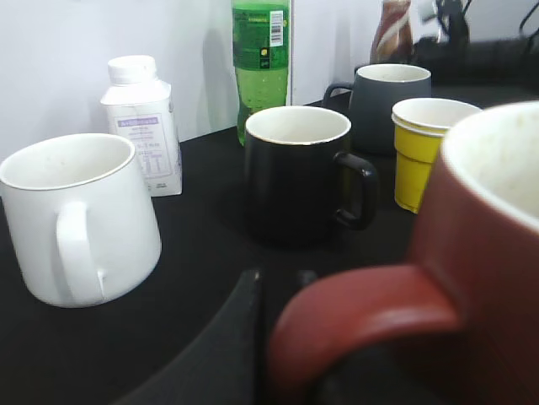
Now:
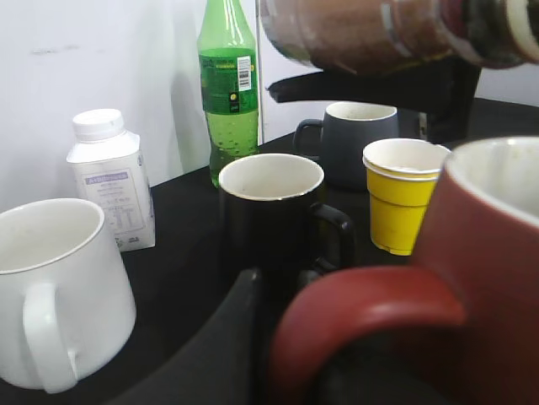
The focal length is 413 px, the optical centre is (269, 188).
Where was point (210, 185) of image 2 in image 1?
[236, 143]
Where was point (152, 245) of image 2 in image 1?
[179, 192]
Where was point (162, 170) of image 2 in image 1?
[191, 127]
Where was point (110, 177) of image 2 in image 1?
[141, 121]
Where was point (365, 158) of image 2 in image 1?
[394, 114]
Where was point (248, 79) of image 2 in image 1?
[279, 35]
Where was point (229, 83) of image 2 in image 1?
[261, 38]
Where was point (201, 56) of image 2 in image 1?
[234, 9]
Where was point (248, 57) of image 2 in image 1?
[281, 12]
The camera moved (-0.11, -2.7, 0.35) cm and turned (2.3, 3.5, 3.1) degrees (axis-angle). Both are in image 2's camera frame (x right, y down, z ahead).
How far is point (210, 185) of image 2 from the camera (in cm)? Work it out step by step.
Match in image 1: (236, 143)
Lens distortion: small
Corrected for the turn = (236, 143) rotated by (-2.3, -3.5, -3.1) degrees = (209, 162)
Parallax in y = 162 - 185 = -23 px
Pixels from centre = 162 - 188 = -26 px
Depth = (focal length * move down - pixels from centre * move ahead) / parallax = (413 * (-2.7) - (-26) * 0.35) / (-23) = (-1115.1 - (-9.1)) / (-23) = -1106 / (-23) = 48.1 cm
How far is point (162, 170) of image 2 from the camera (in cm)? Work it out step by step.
Match in image 1: (191, 127)
Lens distortion: small
Corrected for the turn = (191, 127) rotated by (-2.3, -3.5, -3.1) degrees = (162, 148)
Parallax in y = 148 - 170 = -22 px
Pixels from centre = 148 - 188 = -40 px
Depth = (focal length * move down - pixels from centre * move ahead) / parallax = (413 * (-2.7) - (-40) * 0.35) / (-22) = (-1115.1 - (-14)) / (-22) = -1101.1 / (-22) = 50.0 cm
